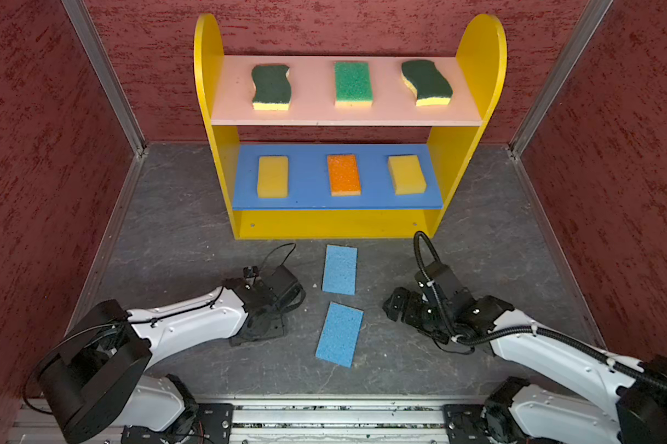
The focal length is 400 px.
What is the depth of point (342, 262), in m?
0.972
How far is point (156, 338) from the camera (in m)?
0.469
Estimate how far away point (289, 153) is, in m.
1.007
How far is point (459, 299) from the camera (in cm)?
68.0
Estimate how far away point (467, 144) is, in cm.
75.9
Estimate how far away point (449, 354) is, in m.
0.851
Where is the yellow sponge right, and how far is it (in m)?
(408, 177), 0.937 m
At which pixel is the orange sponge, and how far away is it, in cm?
(344, 177), 94.3 cm
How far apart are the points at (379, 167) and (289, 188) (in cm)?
23.1
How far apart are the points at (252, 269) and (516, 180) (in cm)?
81.9
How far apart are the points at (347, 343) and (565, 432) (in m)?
0.401
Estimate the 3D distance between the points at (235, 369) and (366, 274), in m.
0.365
